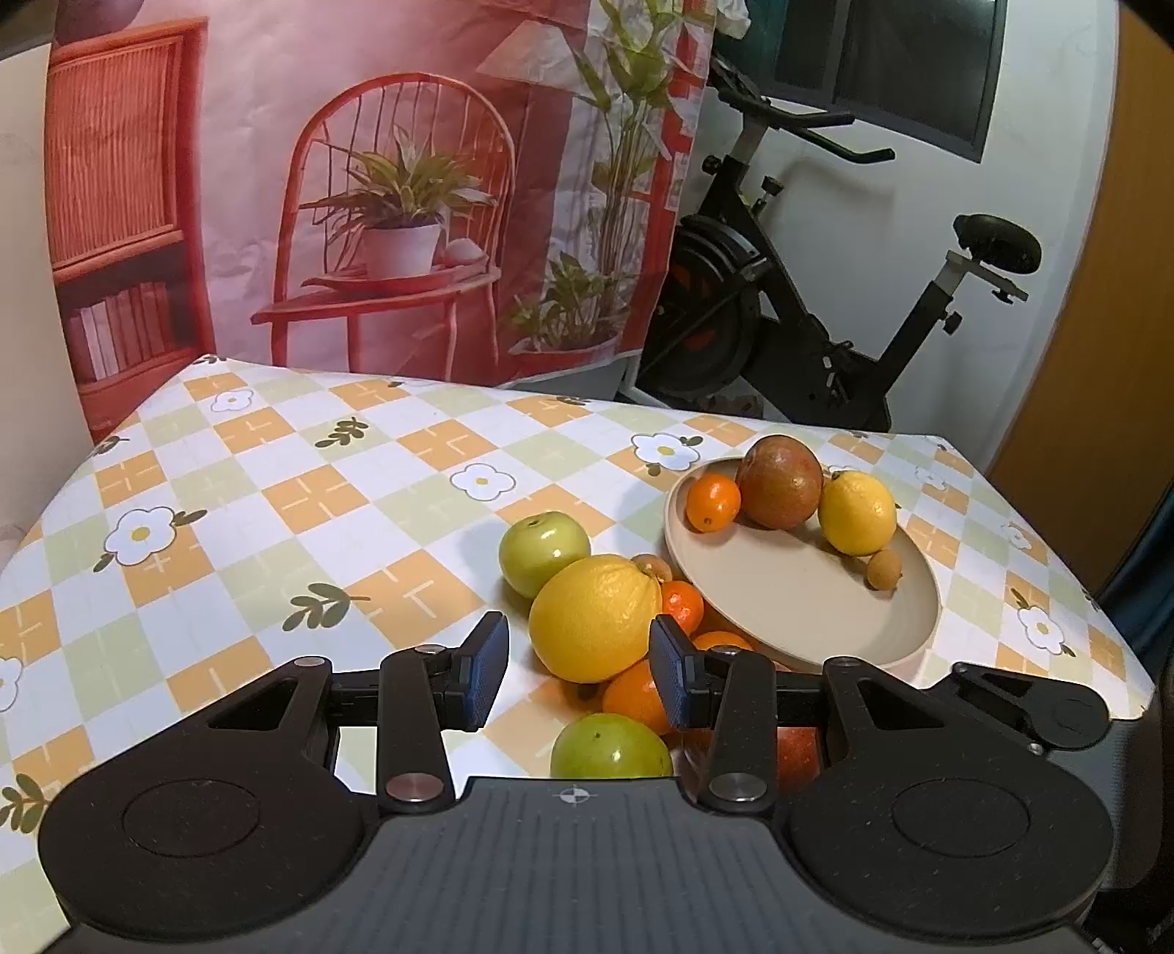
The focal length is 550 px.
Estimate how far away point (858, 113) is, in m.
1.059
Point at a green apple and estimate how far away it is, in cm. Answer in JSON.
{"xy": [601, 743], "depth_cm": 17.3}
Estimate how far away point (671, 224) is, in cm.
110.7
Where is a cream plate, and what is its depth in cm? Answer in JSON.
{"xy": [784, 588], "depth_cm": 30.4}
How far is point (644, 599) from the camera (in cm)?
21.7
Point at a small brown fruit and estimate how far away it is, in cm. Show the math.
Pixel: (780, 475)
Endpoints: (779, 435), (779, 528)
Size in the image = 528 - 435 = 93 px
Actual size ≈ 5.8 cm
Distance = focal length × actual size / size in the image = 550 × 5.8 / 93 = 34.3 cm
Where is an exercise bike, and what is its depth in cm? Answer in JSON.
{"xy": [711, 332], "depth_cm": 125.1}
